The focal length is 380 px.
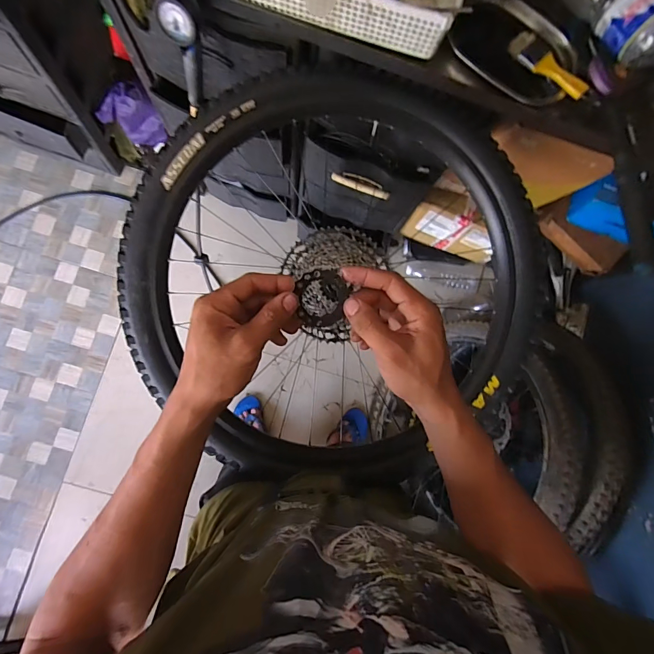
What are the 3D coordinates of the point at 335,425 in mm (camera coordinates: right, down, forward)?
(28, 348, 1365)

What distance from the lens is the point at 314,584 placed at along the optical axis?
27.5cm

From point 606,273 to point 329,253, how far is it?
85.3 cm

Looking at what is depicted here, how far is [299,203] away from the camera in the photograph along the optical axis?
1.26 metres

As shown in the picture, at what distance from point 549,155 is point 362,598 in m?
0.96

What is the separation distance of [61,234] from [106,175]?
25.8cm

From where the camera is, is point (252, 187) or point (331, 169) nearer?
point (331, 169)

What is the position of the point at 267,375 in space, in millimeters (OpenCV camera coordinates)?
(-210, 172, 1356)

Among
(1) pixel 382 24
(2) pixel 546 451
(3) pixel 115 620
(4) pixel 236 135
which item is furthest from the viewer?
(2) pixel 546 451

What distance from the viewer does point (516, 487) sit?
0.36m

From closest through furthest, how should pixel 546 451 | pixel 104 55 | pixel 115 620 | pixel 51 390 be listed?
pixel 115 620
pixel 546 451
pixel 104 55
pixel 51 390

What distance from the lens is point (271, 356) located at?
1358 millimetres

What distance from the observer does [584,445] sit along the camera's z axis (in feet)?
2.73

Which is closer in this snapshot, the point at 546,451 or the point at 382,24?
the point at 382,24

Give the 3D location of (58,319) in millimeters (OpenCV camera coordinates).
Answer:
(-906, -25, 1298)

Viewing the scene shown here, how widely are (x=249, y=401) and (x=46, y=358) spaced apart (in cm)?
68.9

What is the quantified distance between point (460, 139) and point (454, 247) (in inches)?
30.98

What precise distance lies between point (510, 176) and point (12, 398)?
1.57m

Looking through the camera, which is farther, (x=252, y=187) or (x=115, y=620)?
(x=252, y=187)

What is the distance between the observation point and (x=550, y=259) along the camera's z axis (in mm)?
1163

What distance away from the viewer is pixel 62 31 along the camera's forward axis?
0.90 m

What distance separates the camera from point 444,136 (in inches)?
25.95

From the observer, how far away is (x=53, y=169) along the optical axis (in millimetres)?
1329
